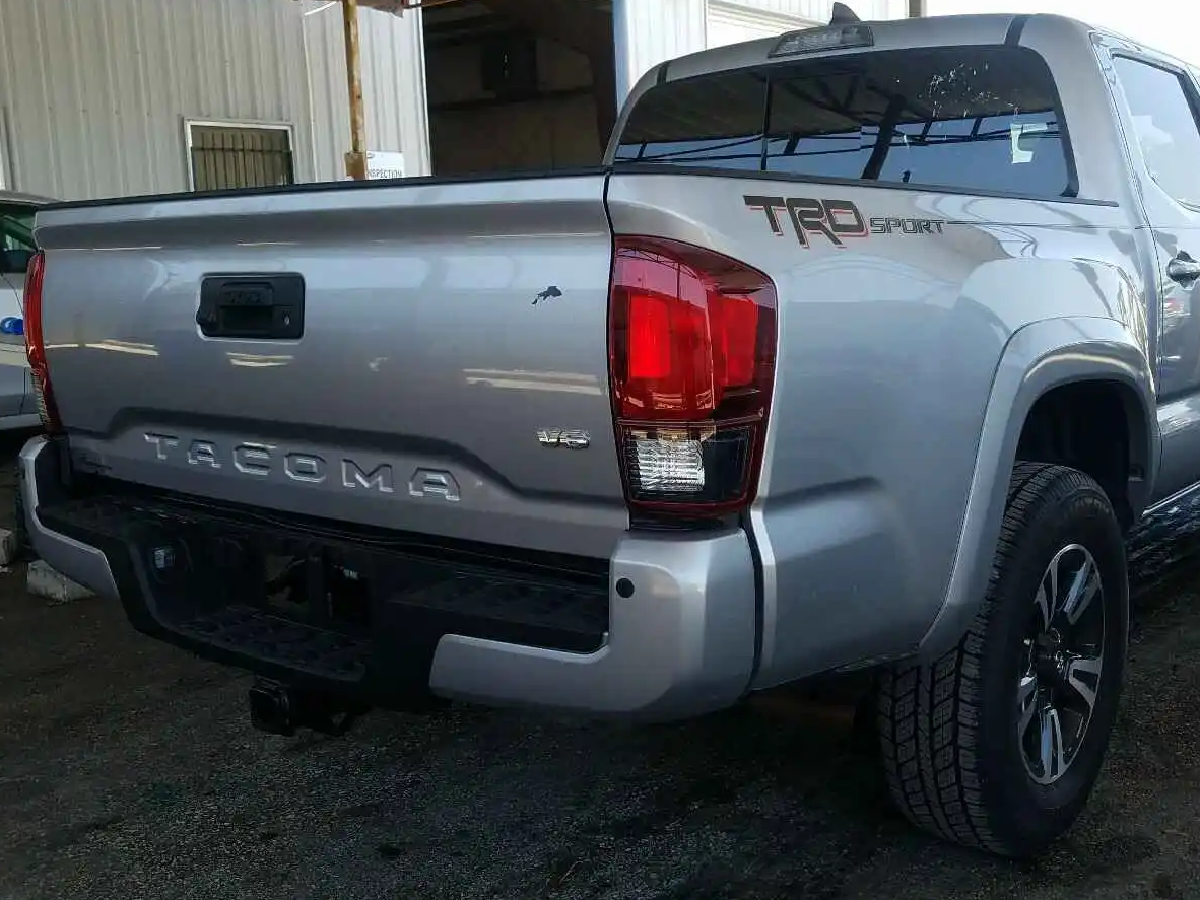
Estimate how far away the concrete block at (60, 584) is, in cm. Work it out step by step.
Endpoints: (30, 562), (88, 598)
Real span ≈ 26.8 cm
Apparent span = √((88 - 30)² + (598 - 562)²) = 68 px
Focal length ≈ 1270 px
Depth = focal length · real span / apparent span = 1270 · 26.8 / 68 = 500.5 cm
